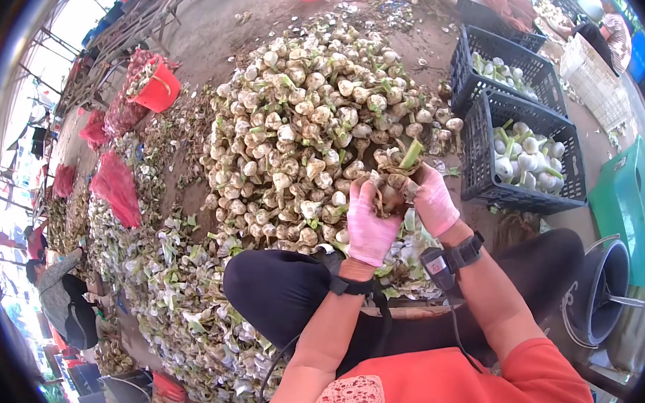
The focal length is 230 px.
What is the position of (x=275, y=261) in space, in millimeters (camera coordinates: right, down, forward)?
(-77, 98, 362)

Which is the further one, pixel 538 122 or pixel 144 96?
pixel 144 96

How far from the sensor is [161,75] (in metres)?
0.821

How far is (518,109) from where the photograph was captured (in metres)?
0.479

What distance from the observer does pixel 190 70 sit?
41.84 inches

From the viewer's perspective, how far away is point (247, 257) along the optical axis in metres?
0.336

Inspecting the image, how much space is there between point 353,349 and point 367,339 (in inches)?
1.83

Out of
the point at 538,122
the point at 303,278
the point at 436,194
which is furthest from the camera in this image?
the point at 538,122

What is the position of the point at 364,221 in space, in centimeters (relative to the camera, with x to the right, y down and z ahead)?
(5.9, 2.9, 32.2)

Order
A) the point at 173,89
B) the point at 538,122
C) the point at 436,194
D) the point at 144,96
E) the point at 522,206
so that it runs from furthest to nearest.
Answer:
the point at 173,89
the point at 144,96
the point at 522,206
the point at 538,122
the point at 436,194

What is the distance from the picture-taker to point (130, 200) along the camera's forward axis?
0.861 meters

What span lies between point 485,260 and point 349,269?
0.679ft

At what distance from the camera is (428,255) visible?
300 millimetres

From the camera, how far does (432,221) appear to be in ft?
0.992

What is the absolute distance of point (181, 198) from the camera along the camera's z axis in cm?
86.9

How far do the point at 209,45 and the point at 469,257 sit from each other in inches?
64.85

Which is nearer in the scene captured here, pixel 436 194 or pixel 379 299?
pixel 436 194

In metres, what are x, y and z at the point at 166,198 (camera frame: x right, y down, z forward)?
(-0.736, -0.014, 0.901)

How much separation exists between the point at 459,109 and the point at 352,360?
812 millimetres

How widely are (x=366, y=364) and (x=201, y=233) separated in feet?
2.576

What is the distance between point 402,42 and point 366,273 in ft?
3.203

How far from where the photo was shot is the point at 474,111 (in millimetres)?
553

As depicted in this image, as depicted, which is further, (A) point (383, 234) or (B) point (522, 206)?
(B) point (522, 206)
